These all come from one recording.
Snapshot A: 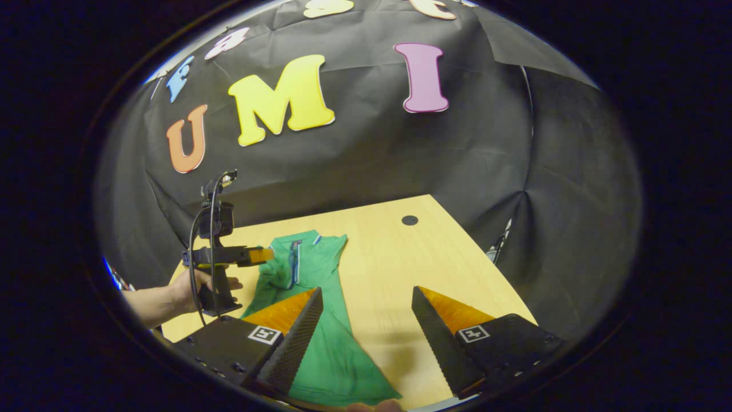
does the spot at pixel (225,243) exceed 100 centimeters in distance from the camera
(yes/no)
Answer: No.
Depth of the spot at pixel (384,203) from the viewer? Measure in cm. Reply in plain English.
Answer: Approximately 69.4 centimeters.
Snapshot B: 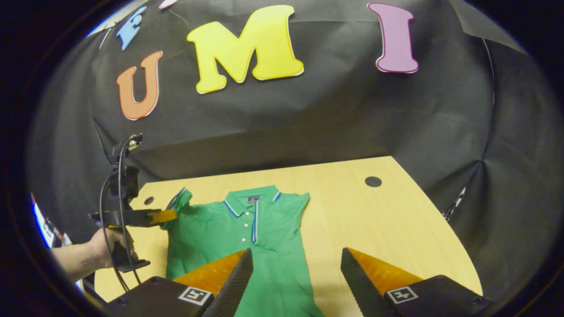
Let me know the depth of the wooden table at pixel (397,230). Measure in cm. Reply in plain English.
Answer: Somewhere near 32.4 centimeters.
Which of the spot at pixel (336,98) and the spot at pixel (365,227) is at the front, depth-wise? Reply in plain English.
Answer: The spot at pixel (365,227).
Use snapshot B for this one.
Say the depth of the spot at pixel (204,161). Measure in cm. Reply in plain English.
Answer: It's about 64.8 centimeters away.
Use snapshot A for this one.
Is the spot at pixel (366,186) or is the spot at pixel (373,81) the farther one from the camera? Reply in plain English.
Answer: The spot at pixel (366,186), by depth.
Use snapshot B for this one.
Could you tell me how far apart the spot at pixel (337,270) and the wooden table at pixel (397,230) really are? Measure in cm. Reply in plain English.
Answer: 18.0 centimeters or so.
